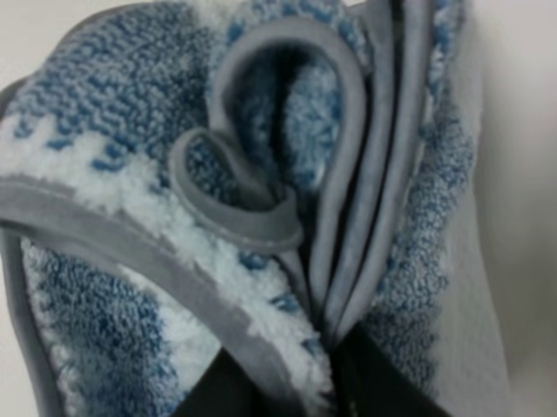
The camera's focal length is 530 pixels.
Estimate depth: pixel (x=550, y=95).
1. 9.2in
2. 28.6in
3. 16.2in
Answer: 1.
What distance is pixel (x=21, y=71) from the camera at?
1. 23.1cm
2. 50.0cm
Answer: 1.
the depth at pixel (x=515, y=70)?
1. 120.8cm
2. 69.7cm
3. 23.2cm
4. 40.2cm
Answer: 3.
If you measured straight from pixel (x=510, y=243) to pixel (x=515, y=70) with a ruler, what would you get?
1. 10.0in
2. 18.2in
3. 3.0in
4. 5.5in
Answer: 3.
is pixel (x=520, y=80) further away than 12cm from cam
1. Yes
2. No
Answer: 1.
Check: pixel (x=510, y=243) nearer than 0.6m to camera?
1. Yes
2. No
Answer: 1.
